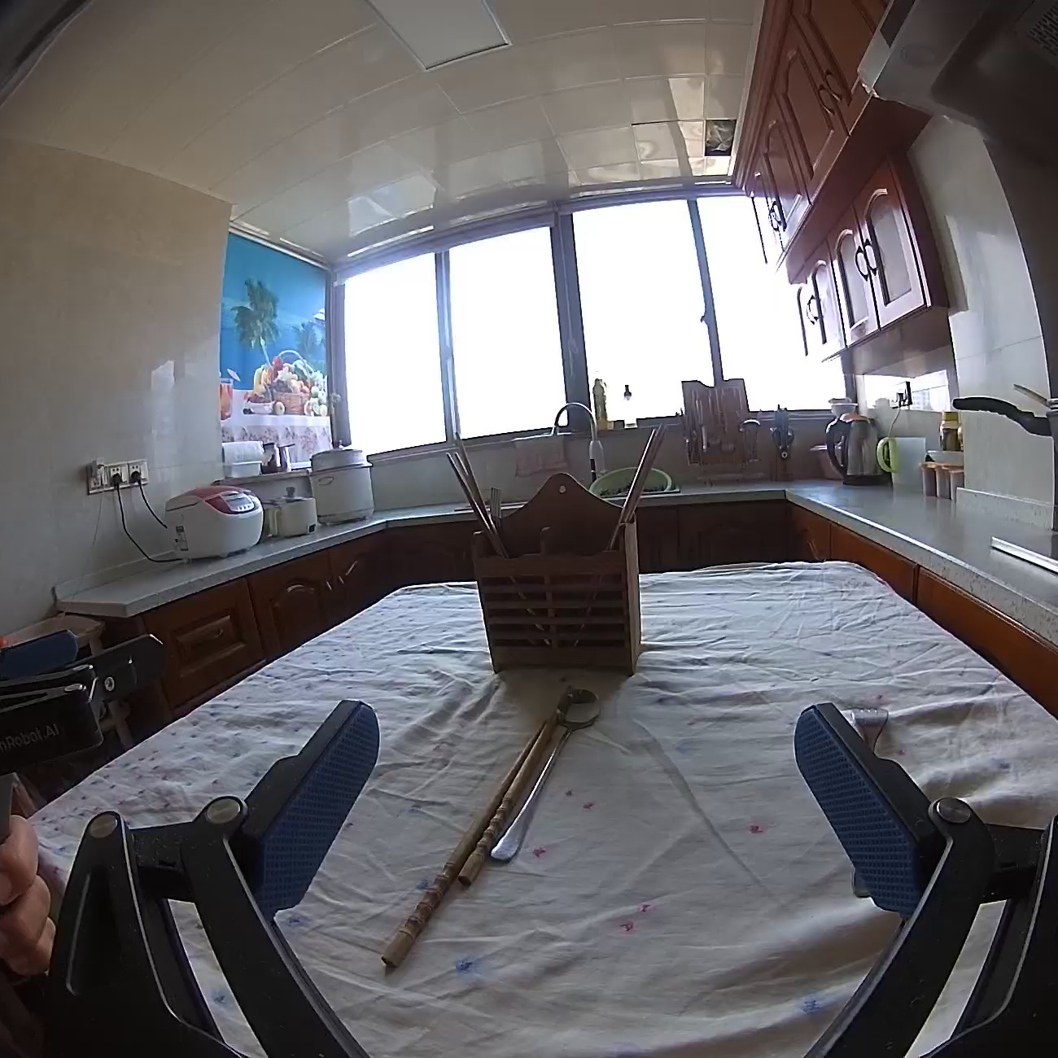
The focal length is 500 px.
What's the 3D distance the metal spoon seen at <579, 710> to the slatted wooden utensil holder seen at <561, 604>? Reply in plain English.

The distance of the metal spoon seen at <579, 710> from the slatted wooden utensil holder seen at <561, 604> is about 116 mm.

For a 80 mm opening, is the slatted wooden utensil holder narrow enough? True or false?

False

